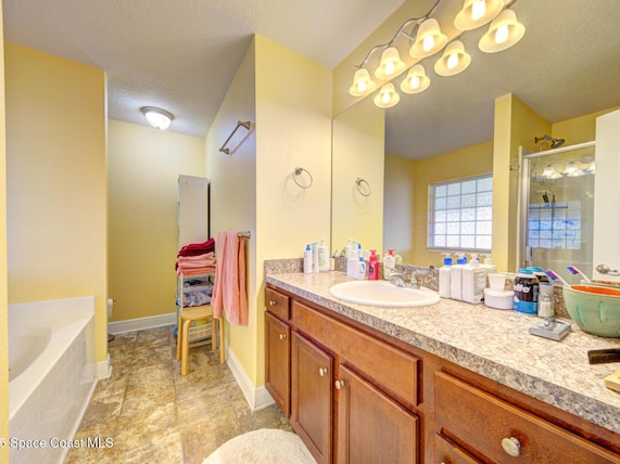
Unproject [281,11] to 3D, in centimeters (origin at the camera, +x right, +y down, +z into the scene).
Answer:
(-16, -129, 146)

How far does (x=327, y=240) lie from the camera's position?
1.90 meters

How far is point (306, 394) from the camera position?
1222 mm

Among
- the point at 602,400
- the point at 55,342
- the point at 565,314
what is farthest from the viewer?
the point at 55,342

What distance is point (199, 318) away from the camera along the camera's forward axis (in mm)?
2187

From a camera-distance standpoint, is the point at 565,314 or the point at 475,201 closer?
the point at 565,314

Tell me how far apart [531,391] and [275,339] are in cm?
127

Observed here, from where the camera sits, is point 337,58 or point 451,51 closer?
point 451,51

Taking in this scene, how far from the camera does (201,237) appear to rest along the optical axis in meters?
2.96

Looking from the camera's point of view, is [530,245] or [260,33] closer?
[530,245]

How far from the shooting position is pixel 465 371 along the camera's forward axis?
0.60 meters

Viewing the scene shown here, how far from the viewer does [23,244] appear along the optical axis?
182cm

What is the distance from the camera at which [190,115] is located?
2.73 m

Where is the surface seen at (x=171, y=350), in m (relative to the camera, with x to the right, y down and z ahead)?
(-1.35, 1.16, 2.43)

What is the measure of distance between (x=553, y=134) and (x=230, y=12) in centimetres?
175

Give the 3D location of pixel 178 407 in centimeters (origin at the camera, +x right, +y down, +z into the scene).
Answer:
(-87, 116, 165)

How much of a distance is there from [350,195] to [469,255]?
89 cm

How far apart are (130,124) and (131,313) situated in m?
2.20

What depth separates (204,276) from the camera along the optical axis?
9.09ft

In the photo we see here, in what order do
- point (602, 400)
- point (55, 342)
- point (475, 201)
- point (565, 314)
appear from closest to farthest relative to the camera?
1. point (602, 400)
2. point (565, 314)
3. point (475, 201)
4. point (55, 342)

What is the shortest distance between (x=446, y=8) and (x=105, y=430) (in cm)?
292

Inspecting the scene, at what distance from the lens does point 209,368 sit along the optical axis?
2.14 m

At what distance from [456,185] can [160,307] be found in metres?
3.38
